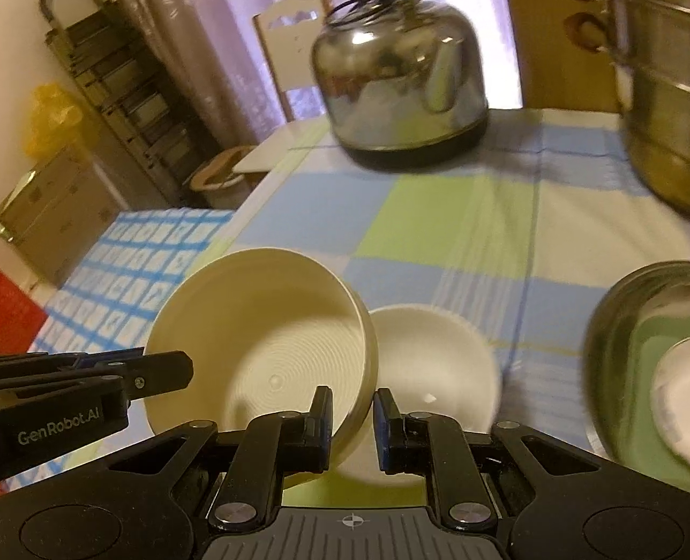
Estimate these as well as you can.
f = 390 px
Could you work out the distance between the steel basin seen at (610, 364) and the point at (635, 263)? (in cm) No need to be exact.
13

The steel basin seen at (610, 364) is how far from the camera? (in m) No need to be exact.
0.22

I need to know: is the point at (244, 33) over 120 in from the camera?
no

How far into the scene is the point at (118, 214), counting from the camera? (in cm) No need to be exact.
148

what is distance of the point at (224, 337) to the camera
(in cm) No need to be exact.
20

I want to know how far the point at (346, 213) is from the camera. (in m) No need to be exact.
0.46

